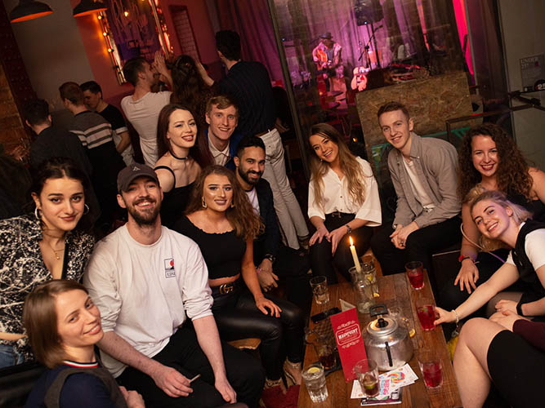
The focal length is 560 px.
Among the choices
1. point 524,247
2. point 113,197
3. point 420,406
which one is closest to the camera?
point 420,406

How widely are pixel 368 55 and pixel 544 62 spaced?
4.53 feet

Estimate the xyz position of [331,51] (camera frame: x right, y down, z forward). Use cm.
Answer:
(49, -128, 467)

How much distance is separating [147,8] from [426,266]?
524cm

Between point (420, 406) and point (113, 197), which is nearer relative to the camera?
point (420, 406)

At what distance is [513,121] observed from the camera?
4.47 metres

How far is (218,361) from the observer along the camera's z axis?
2.67m

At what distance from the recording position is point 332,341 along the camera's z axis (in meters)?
2.31

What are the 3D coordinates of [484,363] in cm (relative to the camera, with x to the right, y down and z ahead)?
(86, 65, 220)

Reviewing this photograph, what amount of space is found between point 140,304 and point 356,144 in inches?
103

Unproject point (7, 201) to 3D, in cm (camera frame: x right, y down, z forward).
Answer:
(-154, -2, 345)

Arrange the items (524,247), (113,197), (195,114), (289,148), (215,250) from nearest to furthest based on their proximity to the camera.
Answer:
1. (524,247)
2. (215,250)
3. (195,114)
4. (113,197)
5. (289,148)

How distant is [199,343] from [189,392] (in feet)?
1.05

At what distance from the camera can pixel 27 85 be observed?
6.40 meters

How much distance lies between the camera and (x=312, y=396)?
209 centimetres

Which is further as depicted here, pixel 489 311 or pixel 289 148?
pixel 289 148

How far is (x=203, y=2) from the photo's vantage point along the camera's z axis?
9.42 metres

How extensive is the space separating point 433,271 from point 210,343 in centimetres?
162

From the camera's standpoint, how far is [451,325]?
2.99 m

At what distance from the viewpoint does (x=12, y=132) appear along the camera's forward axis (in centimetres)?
624

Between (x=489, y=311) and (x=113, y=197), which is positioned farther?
(x=113, y=197)

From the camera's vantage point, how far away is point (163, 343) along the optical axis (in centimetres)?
279

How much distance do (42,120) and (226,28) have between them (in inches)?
222
